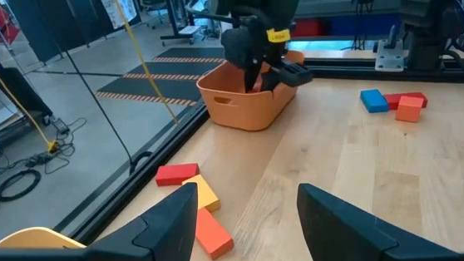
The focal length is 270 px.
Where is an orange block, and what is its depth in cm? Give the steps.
Pixel: (213, 236)
Edges: (199, 241), (220, 225)
Apparent size = sqrt((220 - 199)^2 + (241 - 225)^2) = 26 px
Physical size ≈ 2.9 cm
Depth = focal length * physical size / apparent size = 270 * 2.9 / 26 = 30.1 cm
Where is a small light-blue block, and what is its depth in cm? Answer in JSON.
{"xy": [373, 100], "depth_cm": 46.4}
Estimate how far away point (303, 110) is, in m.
0.500
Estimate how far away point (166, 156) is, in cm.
44.3
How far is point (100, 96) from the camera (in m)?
2.973
